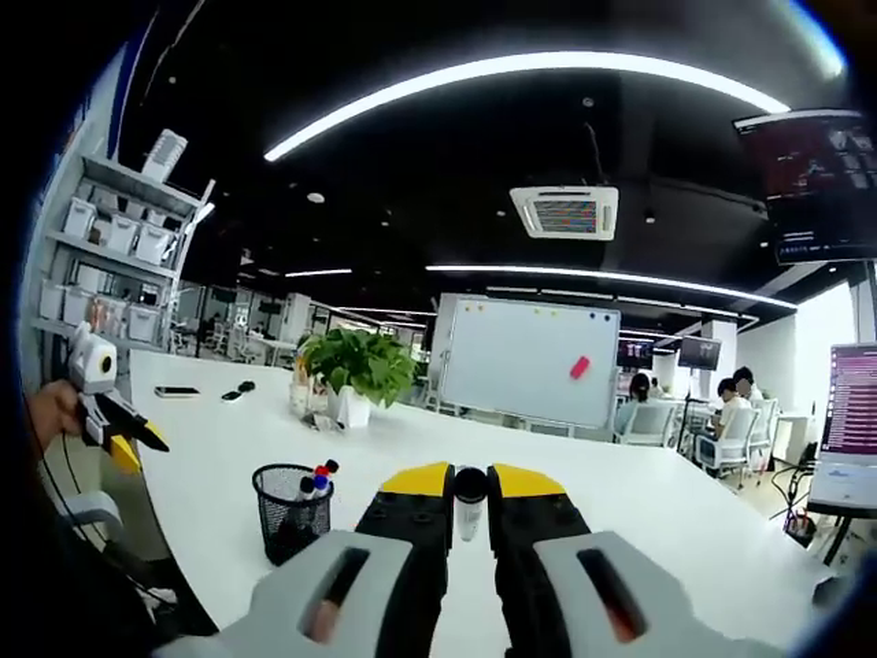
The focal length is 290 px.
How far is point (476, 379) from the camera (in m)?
1.53
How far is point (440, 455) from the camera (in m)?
0.70
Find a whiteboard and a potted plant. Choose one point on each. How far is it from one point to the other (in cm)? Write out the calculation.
Whiteboard: at (515, 350), depth ~ 147.2 cm
Potted plant: at (363, 366), depth ~ 76.7 cm
Offset across the image ~ 55.6 cm
Depth offset = 147.2 - 76.7 = 70.5 cm
Distance = sqrt(offset across the image**2 + depth offset**2) = sqrt(55.6**2 + 70.5**2) = 89.8 cm
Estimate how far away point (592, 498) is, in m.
0.48
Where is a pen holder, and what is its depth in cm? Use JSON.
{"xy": [291, 521], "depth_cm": 19.2}
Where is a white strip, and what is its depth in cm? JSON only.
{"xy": [321, 129], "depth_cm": 170.4}
